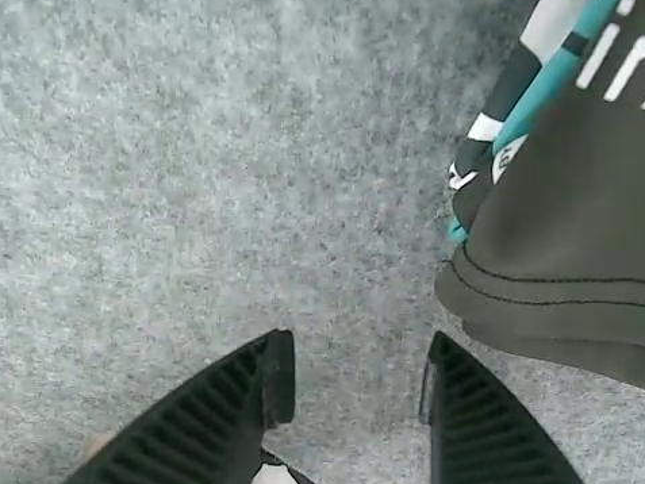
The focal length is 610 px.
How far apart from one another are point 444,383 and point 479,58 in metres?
0.100

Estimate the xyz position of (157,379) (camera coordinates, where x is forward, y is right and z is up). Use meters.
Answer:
(0.243, -0.065, -0.054)

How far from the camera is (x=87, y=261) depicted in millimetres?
218

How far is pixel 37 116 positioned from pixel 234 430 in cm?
13.5

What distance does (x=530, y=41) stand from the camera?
0.164 m

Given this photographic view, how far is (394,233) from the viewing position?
0.203 m

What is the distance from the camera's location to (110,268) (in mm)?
218

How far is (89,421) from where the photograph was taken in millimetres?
257

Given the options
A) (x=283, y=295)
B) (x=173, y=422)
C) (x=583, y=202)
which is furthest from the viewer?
(x=283, y=295)

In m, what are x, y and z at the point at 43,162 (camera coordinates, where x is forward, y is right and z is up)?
(0.200, -0.090, 0.025)

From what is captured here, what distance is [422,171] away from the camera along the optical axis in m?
0.191

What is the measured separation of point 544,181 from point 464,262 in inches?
1.21

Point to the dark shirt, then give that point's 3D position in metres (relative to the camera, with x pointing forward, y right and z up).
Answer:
(621,196), at (0.134, 0.066, 0.010)

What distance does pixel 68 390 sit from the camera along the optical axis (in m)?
0.249

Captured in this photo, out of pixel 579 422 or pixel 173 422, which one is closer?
pixel 173 422

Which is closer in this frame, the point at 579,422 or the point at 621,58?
the point at 621,58

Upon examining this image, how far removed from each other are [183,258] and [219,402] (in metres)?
0.112

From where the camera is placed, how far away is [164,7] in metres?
0.173
